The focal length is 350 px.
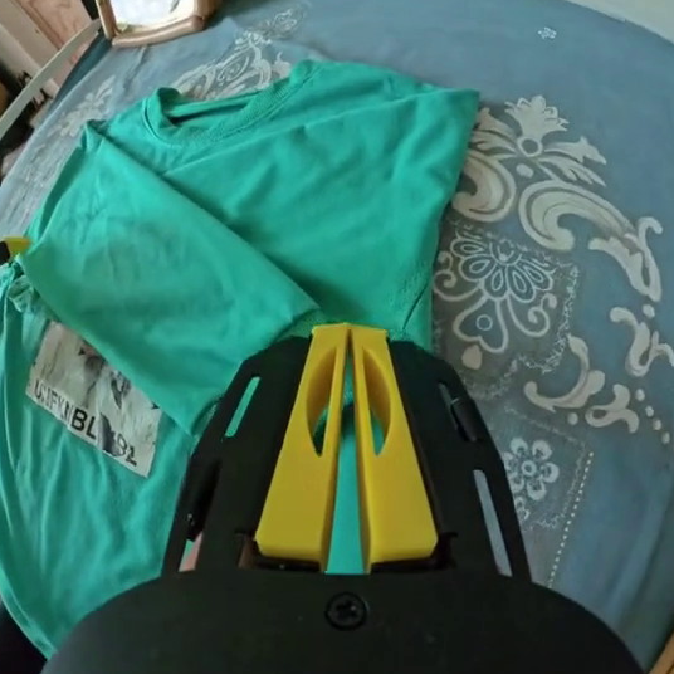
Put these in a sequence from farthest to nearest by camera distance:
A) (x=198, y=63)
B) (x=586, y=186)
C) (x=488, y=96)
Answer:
(x=198, y=63), (x=488, y=96), (x=586, y=186)

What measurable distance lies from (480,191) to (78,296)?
0.396 m

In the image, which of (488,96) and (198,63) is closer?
(488,96)

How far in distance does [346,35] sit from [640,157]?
0.369 m

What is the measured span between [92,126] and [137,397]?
1.546ft

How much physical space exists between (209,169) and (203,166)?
11 millimetres

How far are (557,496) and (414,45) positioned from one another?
1.504ft

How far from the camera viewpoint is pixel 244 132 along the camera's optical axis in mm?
332

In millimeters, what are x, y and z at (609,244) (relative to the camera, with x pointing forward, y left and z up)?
(214, -206, 71)

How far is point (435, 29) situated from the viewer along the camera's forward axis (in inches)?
12.60

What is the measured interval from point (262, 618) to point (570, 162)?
0.342 metres

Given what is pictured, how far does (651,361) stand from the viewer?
0.606 feet

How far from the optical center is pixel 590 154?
234 mm

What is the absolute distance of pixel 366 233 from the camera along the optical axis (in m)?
0.252

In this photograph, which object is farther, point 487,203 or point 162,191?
point 162,191

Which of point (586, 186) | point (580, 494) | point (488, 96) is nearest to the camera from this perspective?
point (580, 494)

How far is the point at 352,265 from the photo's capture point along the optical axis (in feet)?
0.808

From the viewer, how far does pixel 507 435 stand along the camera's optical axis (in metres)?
0.202

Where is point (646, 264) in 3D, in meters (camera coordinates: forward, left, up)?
(0.201, -0.235, 0.056)

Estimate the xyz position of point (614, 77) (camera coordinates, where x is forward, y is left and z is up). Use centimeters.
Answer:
(24.2, -29.5, 28.1)

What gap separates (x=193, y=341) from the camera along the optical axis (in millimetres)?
266

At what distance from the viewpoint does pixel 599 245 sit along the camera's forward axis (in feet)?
0.710

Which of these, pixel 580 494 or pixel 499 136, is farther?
pixel 499 136
